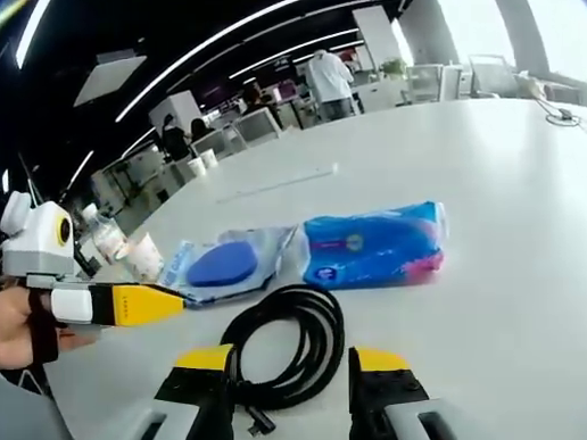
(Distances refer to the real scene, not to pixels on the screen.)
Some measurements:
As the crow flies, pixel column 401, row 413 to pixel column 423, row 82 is 326 cm.
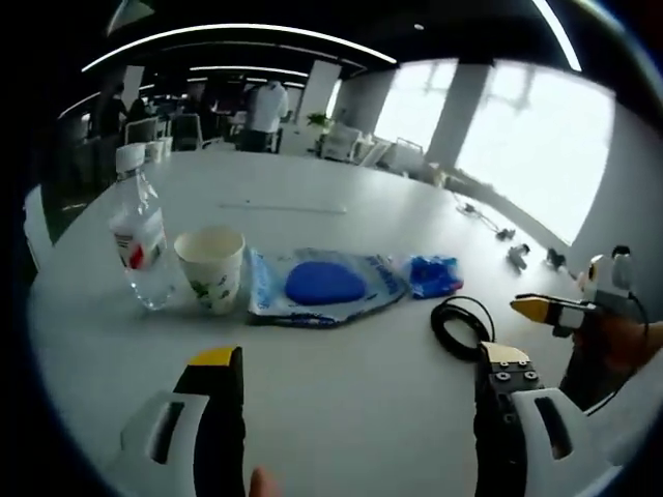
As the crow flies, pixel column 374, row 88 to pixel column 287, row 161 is 464 cm.
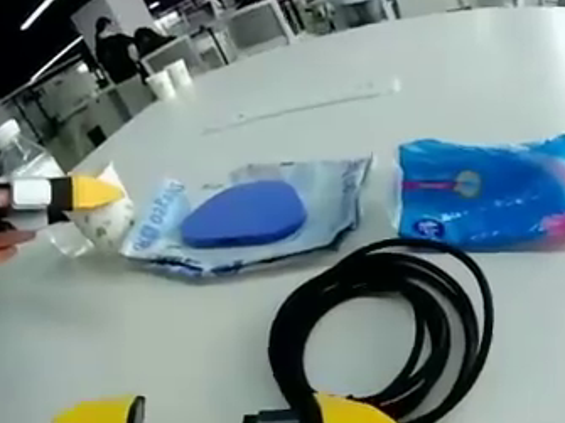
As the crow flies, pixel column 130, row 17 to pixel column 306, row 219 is 606 cm.
